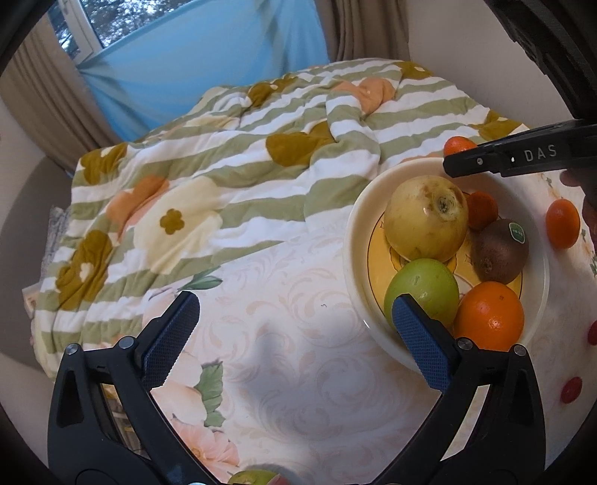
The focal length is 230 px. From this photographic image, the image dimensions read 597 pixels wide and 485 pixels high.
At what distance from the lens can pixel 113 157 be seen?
2.007 ft

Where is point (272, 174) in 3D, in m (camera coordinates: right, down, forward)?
(-0.060, -0.133, 0.553)

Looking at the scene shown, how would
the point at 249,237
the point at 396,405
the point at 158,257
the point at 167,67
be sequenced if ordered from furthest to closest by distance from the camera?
the point at 167,67, the point at 158,257, the point at 249,237, the point at 396,405

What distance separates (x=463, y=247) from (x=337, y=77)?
887mm

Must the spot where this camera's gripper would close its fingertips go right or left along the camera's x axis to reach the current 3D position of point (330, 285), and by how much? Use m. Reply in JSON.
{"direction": "right", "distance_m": 0.029}

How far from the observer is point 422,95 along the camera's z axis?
0.60 m

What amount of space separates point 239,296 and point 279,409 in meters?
0.11

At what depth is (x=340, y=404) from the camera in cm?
13.6

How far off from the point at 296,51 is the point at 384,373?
4.677ft

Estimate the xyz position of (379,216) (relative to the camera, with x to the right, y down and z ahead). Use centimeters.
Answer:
(7.6, -1.1, 20.3)

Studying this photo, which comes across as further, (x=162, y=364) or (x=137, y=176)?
(x=137, y=176)

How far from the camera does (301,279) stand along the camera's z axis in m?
0.20

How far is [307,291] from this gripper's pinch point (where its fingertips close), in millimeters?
68

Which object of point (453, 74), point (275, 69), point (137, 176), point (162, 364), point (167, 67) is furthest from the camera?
point (275, 69)

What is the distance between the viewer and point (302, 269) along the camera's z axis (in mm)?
208

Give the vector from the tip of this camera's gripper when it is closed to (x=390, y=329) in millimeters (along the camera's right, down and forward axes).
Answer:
(66, 36, 10)

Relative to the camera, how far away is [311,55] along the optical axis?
1068mm

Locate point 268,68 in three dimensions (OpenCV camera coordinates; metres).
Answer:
(-0.163, -0.897, 1.053)

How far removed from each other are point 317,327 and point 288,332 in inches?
0.97

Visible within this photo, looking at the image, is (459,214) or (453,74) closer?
(459,214)

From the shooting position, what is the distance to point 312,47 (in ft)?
3.37

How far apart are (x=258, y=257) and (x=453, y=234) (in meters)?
0.19

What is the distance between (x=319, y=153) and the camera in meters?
0.49

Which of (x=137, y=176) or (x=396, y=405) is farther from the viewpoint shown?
(x=137, y=176)

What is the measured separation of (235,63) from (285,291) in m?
1.26

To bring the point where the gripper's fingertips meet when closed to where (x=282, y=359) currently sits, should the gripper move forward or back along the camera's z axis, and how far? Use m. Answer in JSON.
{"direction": "forward", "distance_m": 0.036}

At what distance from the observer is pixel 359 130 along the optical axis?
19.53 inches
